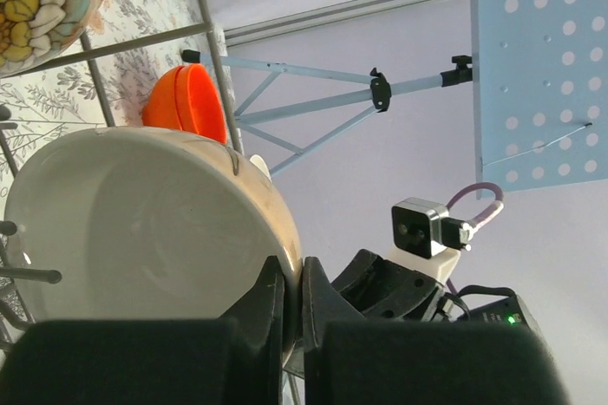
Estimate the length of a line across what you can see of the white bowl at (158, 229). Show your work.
Physical span ≈ 10.9 cm
Edges: (17, 224), (292, 221)
Span in the image = √((292 − 17)² + (224 − 221)²) = 275 px
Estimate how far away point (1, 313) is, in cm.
22.5
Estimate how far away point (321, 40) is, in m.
0.839
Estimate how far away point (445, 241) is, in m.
0.291
